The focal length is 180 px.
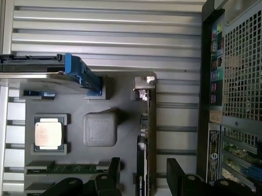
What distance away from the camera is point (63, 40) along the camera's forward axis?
0.30 meters

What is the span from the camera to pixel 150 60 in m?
0.30

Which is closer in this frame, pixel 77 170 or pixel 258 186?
pixel 258 186

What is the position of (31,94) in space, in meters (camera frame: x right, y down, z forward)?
(-0.149, -0.006, 0.260)

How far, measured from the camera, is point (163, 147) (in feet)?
0.96

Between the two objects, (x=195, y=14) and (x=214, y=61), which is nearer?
(x=214, y=61)

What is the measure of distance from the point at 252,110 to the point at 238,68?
5.4 cm

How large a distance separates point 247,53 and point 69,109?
0.845ft

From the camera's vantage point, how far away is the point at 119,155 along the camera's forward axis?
28.5 cm

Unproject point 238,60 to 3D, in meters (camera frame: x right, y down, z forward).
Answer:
(0.128, -0.045, 0.207)

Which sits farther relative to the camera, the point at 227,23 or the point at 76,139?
the point at 76,139

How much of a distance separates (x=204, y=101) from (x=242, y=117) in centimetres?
8.7

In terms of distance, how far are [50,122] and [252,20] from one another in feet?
0.97

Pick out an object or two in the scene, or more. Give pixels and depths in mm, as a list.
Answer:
- silver metal bracket (143, 83): 169 mm

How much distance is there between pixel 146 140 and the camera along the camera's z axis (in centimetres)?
21.5

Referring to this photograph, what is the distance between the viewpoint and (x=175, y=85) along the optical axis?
0.30m

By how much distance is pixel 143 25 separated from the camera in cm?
30.0

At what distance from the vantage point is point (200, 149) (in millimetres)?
279
